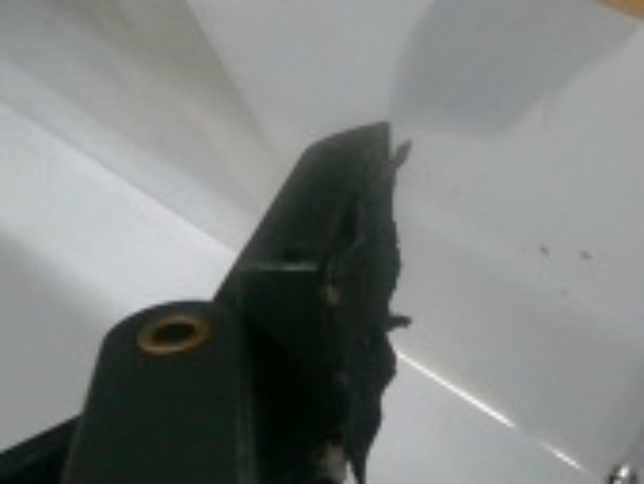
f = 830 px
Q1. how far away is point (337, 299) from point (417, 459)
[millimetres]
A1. 154 mm

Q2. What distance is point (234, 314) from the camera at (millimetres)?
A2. 76 mm

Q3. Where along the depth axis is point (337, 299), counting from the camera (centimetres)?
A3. 7.8 cm

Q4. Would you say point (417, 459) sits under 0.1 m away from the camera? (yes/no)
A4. no

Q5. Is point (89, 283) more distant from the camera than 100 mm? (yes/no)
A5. yes

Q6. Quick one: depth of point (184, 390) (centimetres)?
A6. 6.7 cm

